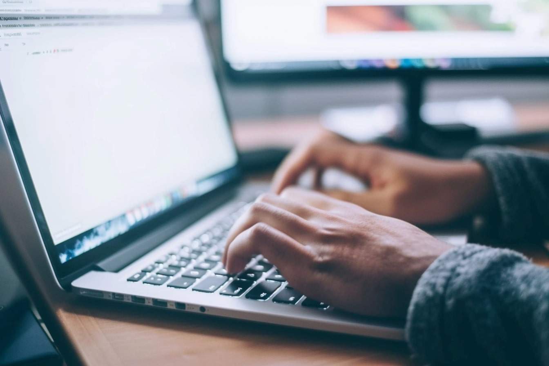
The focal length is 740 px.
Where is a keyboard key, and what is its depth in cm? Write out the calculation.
Location: (263, 290)
Edges: (246, 298), (279, 283)
Span in pixels = √((279 - 246)² + (298 - 283)²) = 36 px
Physical span ≈ 2.2 cm
Depth = focal length · physical span / span in pixels = 740 · 2.2 / 36 = 45.2 cm
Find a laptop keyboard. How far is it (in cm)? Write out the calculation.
Location: (215, 276)
Edges: (150, 263), (328, 306)
Span in pixels = √((328 - 150)² + (306 - 263)²) = 183 px
Physical span ≈ 11.7 cm
Depth = focal length · physical span / span in pixels = 740 · 11.7 / 183 = 47.3 cm
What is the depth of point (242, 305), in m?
0.438
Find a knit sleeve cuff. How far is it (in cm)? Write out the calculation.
Location: (433, 303)
Edges: (416, 354), (459, 246)
Span in pixels = √((459 - 416)² + (354 - 246)²) = 116 px
Physical span ≈ 6.3 cm
Depth = focal length · physical span / span in pixels = 740 · 6.3 / 116 = 40.2 cm
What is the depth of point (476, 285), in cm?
40.3
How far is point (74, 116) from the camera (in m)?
0.489
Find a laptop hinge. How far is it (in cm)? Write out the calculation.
Location: (163, 233)
Edges: (99, 270), (235, 190)
Span in pixels = √((235 - 99)² + (270 - 190)²) = 158 px
Physical span ≈ 11.5 cm
Depth = focal length · physical span / span in pixels = 740 · 11.5 / 158 = 53.9 cm
